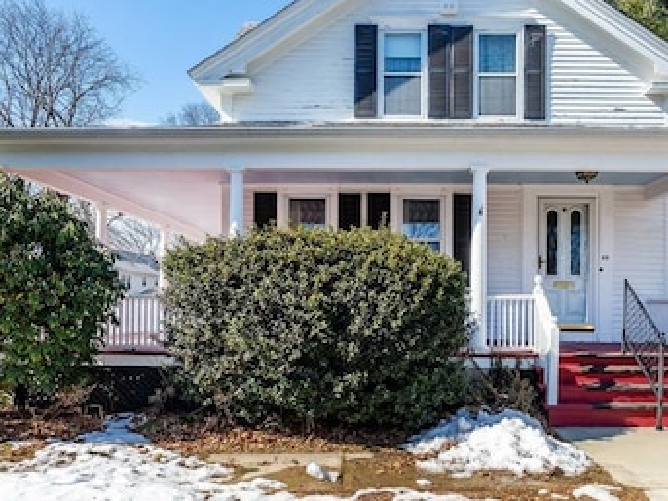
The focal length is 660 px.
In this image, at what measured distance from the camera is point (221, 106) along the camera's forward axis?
36.1 feet

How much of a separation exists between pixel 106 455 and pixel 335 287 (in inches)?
105

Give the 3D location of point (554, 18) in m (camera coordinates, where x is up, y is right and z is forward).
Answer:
(3.84, 3.64, 10.48)

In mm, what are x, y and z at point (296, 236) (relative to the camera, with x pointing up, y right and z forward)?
(158, -389, 7006)

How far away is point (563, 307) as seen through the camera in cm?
1081

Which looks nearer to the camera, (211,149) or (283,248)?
(283,248)

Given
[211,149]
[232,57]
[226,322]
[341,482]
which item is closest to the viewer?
[341,482]

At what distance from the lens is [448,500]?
5122 millimetres

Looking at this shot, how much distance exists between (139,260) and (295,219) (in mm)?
11135

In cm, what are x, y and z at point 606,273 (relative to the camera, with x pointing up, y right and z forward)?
(-37, 449, 1073)

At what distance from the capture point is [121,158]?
887 cm

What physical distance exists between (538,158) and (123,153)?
218 inches

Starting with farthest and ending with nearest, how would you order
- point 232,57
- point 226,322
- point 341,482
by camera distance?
point 232,57, point 226,322, point 341,482

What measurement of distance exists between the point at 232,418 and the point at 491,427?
8.79 ft

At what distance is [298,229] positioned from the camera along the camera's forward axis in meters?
7.20

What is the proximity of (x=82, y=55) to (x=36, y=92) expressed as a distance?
3.02 metres

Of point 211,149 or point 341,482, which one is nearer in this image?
point 341,482

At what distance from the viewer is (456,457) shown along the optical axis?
20.4 feet

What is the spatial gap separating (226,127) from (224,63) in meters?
2.33

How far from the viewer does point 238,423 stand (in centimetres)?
718

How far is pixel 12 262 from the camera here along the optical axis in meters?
6.72

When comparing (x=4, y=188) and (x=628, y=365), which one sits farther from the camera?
(x=628, y=365)

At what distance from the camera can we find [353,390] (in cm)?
659
